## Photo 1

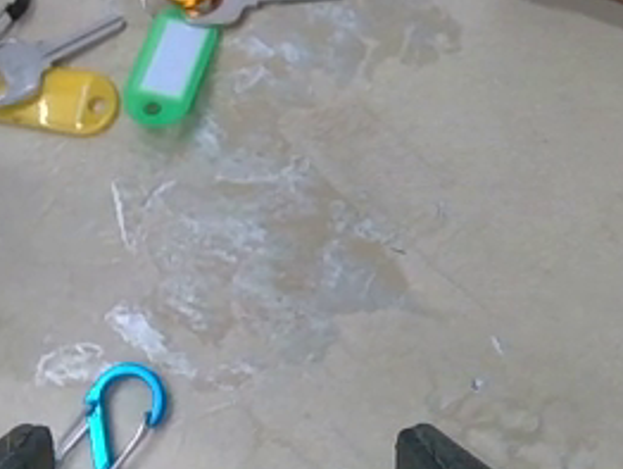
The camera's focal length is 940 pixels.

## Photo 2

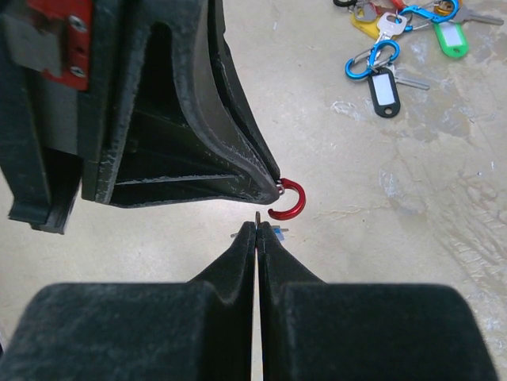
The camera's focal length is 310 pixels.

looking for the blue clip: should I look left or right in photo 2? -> right
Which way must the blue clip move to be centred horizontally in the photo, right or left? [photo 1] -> right
